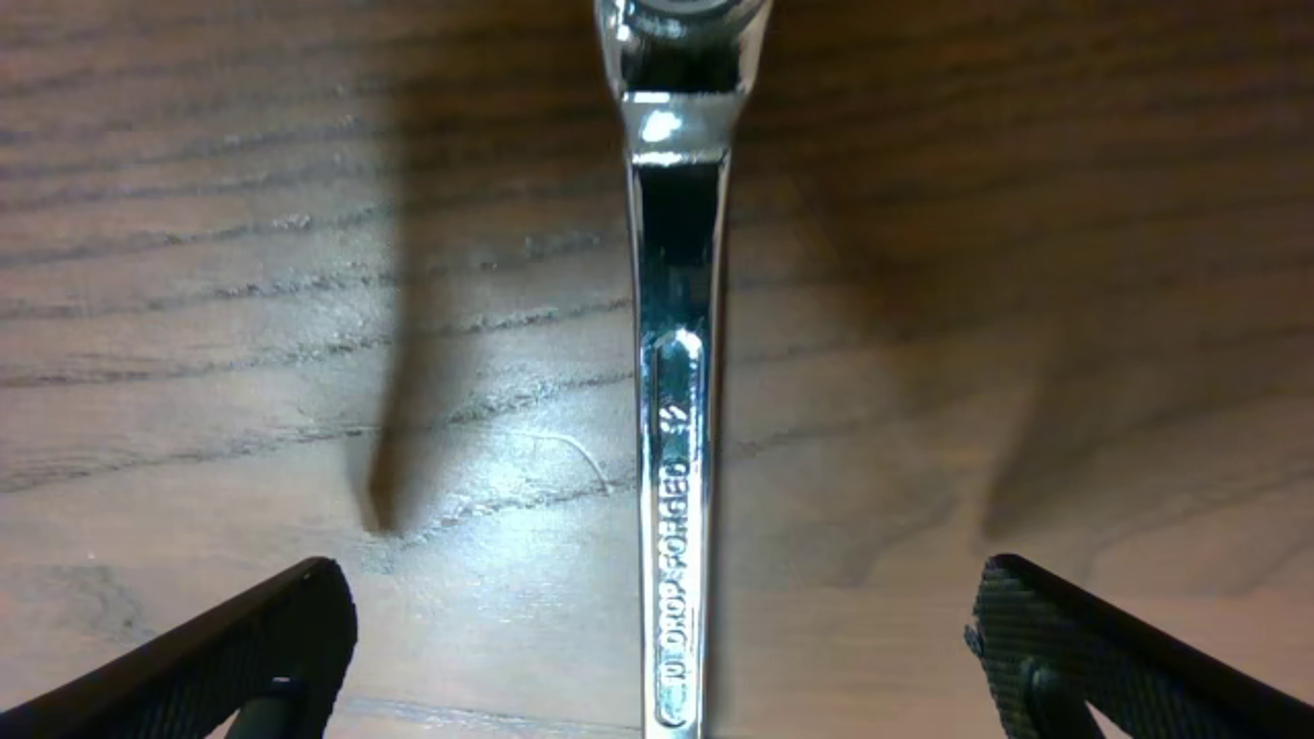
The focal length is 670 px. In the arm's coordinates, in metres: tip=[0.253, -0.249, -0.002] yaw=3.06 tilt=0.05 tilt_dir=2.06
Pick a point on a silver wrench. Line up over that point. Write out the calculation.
Silver wrench: pixel (682, 44)
Where the gripper would land: (648, 592)
Offset right in the picture ≈ 0.003 m
Offset up in the picture ≈ 0.072 m
Picture right, in the arm's axes = (cos(yaw), sin(yaw)) = (cos(3.06), sin(3.06)) = (-0.997, 0.082)
Picture up, in the arm's axes = (-sin(yaw), cos(yaw)) = (-0.082, -0.997)
Move = offset right × picture right + offset up × picture up = 0.003 × (-0.997, 0.082) + 0.072 × (-0.082, -0.997) = (-0.009, -0.072) m
Goal = tip + move = (0.253, -0.249) + (-0.009, -0.072) = (0.244, -0.321) m
Distance to move = √((-0.009)² + (-0.072)²) = 0.073 m
Lined up to begin with (within 0.02 m)? 0.073 ≥ 0.02, so no
